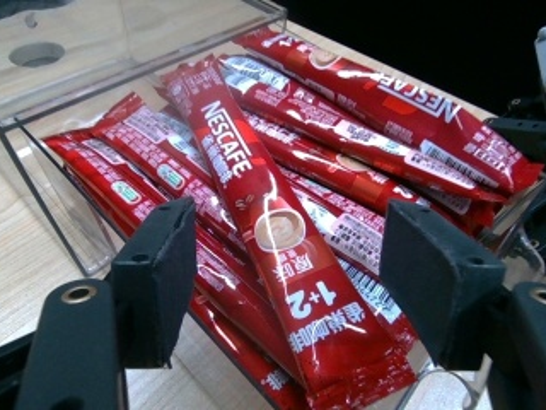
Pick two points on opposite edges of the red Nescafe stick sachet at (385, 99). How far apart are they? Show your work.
Actual size ≈ 14.5 cm
Endpoints: (252, 31), (535, 177)
Size in the image = √((535 − 252)² + (177 − 31)²) = 318 px
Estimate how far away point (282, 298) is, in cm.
10.1
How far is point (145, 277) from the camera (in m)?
0.068
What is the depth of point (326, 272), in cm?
10.3
